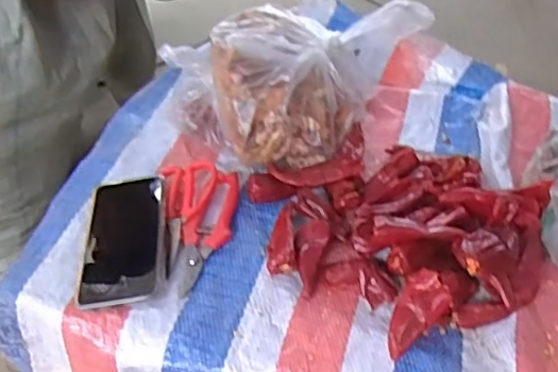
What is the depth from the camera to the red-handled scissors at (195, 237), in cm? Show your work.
Edge pixels: (177, 165), (186, 297)
Real span across the line of sight ~ 13.7 cm
Apparent span = sqrt((186 - 177)**2 + (297 - 165)**2) = 132 px
Focal length ~ 620 px
Distance = focal length * real span / apparent span = 620 * 13.7 / 132 = 64.3 cm
